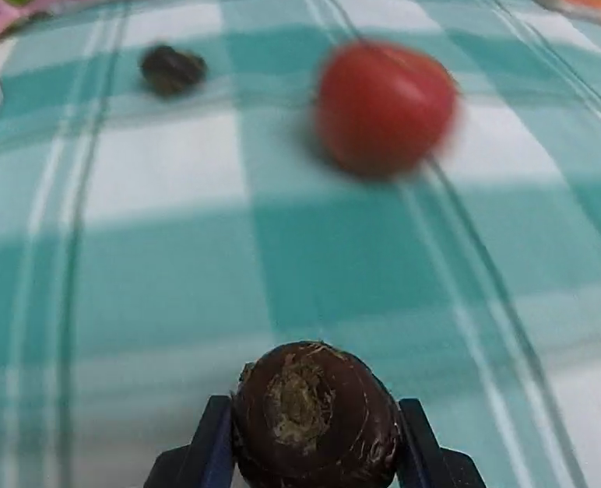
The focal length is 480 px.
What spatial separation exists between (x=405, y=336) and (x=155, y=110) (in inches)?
7.31

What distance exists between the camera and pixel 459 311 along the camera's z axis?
17.8cm

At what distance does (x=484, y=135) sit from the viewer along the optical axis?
0.254 metres

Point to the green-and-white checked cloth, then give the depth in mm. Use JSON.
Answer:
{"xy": [178, 271], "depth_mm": 186}

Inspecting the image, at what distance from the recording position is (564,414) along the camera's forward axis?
5.90 inches

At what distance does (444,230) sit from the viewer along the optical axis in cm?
20.5

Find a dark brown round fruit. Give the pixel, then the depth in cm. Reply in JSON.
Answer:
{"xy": [316, 430], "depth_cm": 9.9}

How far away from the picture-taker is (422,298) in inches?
7.14

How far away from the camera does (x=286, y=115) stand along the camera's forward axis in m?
0.254

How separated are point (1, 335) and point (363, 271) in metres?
0.149

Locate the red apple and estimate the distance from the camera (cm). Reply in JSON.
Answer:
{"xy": [386, 109], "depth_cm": 18.9}

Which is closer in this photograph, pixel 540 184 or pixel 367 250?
pixel 367 250

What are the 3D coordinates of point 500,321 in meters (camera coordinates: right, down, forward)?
(0.078, 0.030, 0.175)

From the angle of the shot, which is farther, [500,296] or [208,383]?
[500,296]

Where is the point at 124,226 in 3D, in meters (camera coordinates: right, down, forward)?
(-0.077, -0.008, 0.201)

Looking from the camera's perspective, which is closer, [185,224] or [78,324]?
[78,324]

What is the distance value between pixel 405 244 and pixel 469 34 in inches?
9.51

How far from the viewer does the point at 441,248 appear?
0.650 ft

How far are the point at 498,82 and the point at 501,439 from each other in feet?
0.800

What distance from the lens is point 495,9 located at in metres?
0.392
